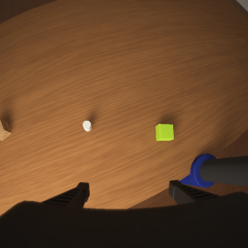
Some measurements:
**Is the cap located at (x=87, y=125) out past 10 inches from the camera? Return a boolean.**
true

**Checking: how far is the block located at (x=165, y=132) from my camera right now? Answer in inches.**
13.5 inches

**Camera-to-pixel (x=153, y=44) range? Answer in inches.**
17.5 inches

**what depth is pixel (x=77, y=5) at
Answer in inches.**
18.3 inches

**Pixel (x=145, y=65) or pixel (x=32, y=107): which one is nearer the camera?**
pixel (x=32, y=107)

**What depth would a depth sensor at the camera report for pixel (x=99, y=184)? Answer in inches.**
12.6 inches

